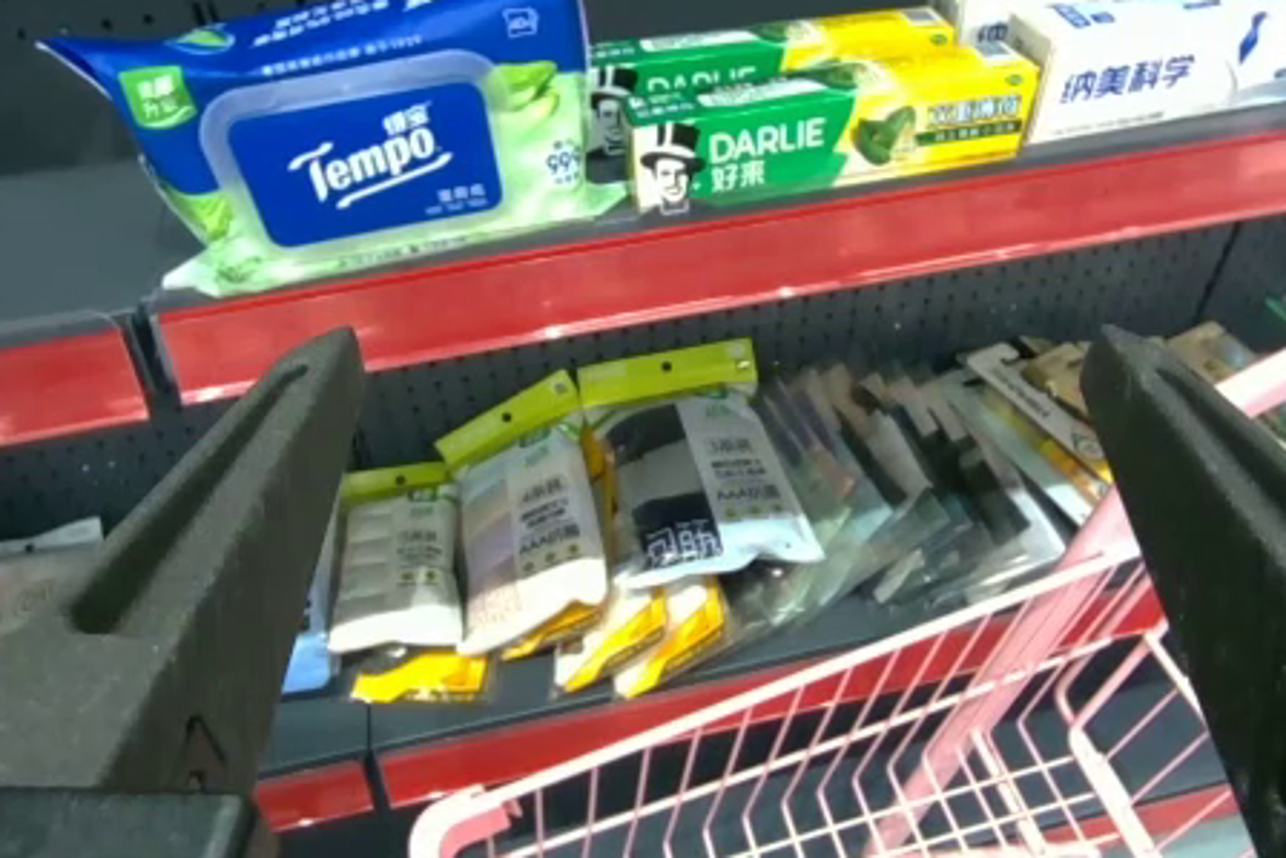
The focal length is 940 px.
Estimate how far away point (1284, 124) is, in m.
0.49
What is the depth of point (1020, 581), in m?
0.81
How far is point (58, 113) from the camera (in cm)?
52.6
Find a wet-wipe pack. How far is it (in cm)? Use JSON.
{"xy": [357, 124], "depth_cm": 36.8}
